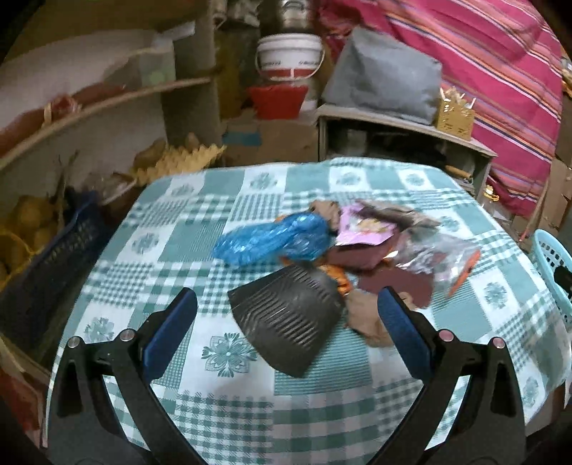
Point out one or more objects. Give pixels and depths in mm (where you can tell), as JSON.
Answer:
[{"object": "green checked tablecloth", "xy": [215, 222], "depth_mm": 312}, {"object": "dark blue crate", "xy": [47, 272]}, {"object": "blue plastic bag", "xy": [272, 240], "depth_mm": 221}, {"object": "black ribbed paper cup", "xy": [290, 318], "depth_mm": 145}, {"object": "crumpled brown paper", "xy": [365, 318], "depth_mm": 168}, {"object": "pink wrapper", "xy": [361, 229]}]

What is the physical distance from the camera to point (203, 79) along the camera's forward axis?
1.839 feet

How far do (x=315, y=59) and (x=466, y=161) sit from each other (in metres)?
0.790

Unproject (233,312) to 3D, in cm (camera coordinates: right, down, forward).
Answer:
(-4.0, 6.4, 15.6)

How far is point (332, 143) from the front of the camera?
88.6 centimetres

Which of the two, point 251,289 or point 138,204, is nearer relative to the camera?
point 251,289

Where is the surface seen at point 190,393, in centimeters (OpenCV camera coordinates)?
(-7.8, 13.6, 13.1)

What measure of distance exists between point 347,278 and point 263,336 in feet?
0.372

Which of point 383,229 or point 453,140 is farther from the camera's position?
point 453,140

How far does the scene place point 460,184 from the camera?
717mm

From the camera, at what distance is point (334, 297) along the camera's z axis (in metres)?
0.152

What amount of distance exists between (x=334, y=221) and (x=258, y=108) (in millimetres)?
644

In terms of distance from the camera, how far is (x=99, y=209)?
0.351m

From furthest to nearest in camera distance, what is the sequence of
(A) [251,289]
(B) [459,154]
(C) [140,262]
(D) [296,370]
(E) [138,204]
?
(B) [459,154]
(E) [138,204]
(C) [140,262]
(A) [251,289]
(D) [296,370]

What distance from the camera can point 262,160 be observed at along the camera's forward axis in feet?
2.496

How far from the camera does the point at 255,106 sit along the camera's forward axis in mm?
727

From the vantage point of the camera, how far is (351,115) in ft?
2.247

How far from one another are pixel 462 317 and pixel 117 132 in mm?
928
